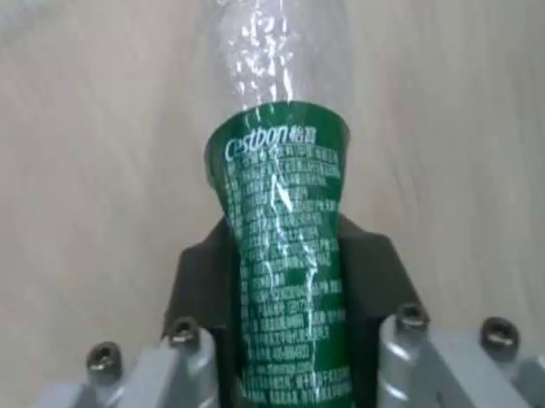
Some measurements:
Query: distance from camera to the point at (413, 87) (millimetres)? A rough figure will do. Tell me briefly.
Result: Somewhere near 260 mm.
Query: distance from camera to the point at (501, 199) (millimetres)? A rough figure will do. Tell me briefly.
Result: Somewhere near 238 mm.
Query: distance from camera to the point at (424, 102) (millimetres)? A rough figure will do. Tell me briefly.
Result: Somewhere near 257 mm.
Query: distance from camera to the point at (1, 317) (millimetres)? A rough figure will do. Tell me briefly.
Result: Somewhere near 209 mm.
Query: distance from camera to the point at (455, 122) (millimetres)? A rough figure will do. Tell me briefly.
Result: Somewhere near 253 mm.
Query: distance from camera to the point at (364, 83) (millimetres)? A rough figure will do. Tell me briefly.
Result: Somewhere near 260 mm.
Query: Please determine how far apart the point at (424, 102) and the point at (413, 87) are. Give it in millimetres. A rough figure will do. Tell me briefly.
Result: I get 10 mm.
